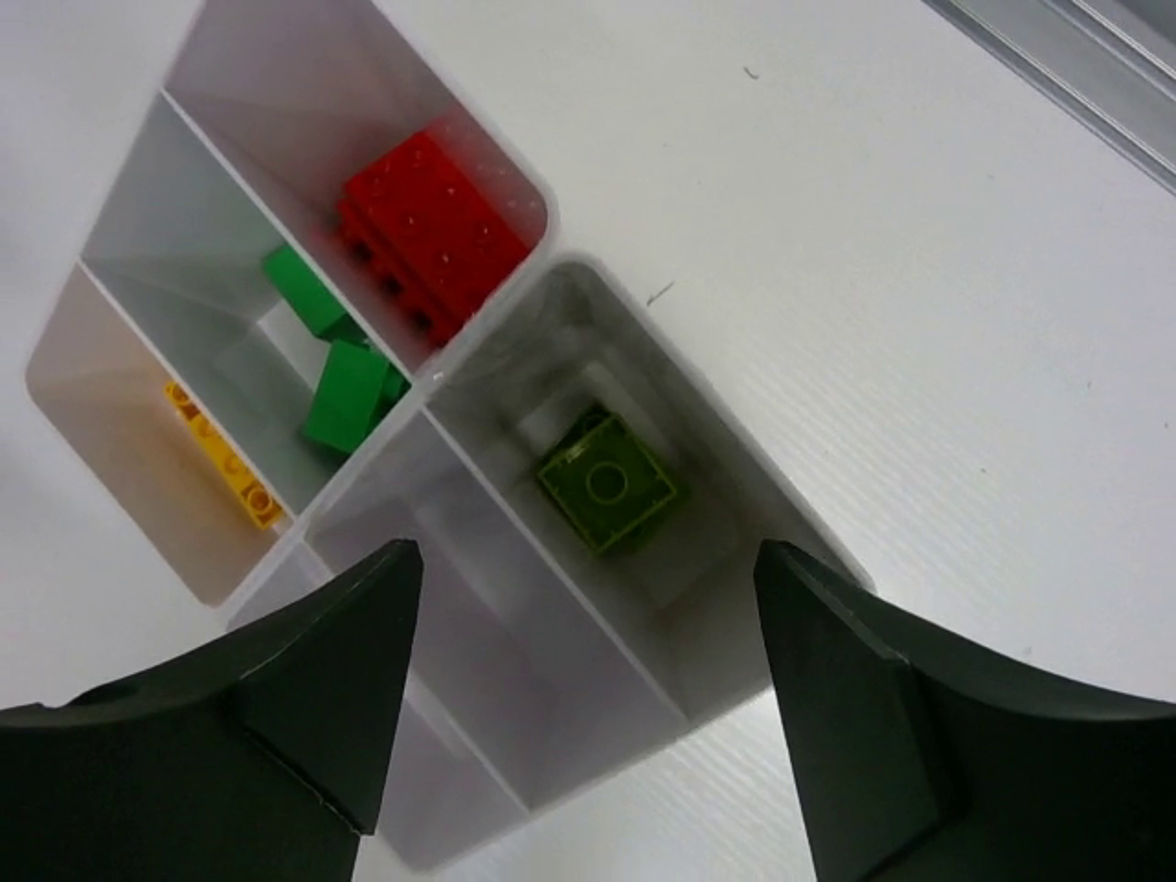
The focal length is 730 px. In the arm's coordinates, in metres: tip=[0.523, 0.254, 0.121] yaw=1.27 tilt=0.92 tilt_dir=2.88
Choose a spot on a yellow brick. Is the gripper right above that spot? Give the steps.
Yellow brick: at (223, 469)
Going straight down, the gripper lands at: (602, 533)
Gap right in the picture ~ -0.136 m
Gap up in the picture ~ 0.021 m
Picture right, in the arm's axes = (cos(yaw), sin(yaw)) = (cos(1.27), sin(1.27)) = (0.296, 0.955)
Picture up, in the arm's axes = (-sin(yaw), cos(yaw)) = (-0.955, 0.296)
Move = gap right * picture right + gap up * picture up = -0.136 * (0.296, 0.955) + 0.021 * (-0.955, 0.296) = (-0.060, -0.124) m
Goal = tip + move = (0.523, 0.254) + (-0.060, -0.124) = (0.463, 0.130) m
Length of the move = sqrt((-0.060)**2 + (-0.124)**2) = 0.138 m
Lined up (within 0.02 m)? 0.138 >= 0.02, so no
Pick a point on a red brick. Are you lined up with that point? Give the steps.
Red brick: at (432, 221)
Going straight down, the gripper lands at: (602, 533)
Gap right in the picture ~ -0.052 m
Gap up in the picture ~ 0.098 m
Picture right, in the arm's axes = (cos(yaw), sin(yaw)) = (cos(1.27), sin(1.27)) = (0.296, 0.955)
Picture up, in the arm's axes = (-sin(yaw), cos(yaw)) = (-0.955, 0.296)
Move = gap right * picture right + gap up * picture up = -0.052 * (0.296, 0.955) + 0.098 * (-0.955, 0.296) = (-0.109, -0.021) m
Goal = tip + move = (0.523, 0.254) + (-0.109, -0.021) = (0.414, 0.233) m
Length of the move = sqrt((-0.109)**2 + (-0.021)**2) = 0.111 m
Lined up (within 0.02 m)? 0.111 >= 0.02, so no
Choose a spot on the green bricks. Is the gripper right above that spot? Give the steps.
Green bricks: at (340, 377)
Going straight down, the gripper lands at: (602, 533)
Gap right in the picture ~ -0.079 m
Gap up in the picture ~ 0.048 m
Picture right, in the arm's axes = (cos(yaw), sin(yaw)) = (cos(1.27), sin(1.27)) = (0.296, 0.955)
Picture up, in the arm's axes = (-sin(yaw), cos(yaw)) = (-0.955, 0.296)
Move = gap right * picture right + gap up * picture up = -0.079 * (0.296, 0.955) + 0.048 * (-0.955, 0.296) = (-0.069, -0.061) m
Goal = tip + move = (0.523, 0.254) + (-0.069, -0.061) = (0.454, 0.193) m
Length of the move = sqrt((-0.069)**2 + (-0.061)**2) = 0.092 m
Lined up (within 0.02 m)? 0.092 >= 0.02, so no
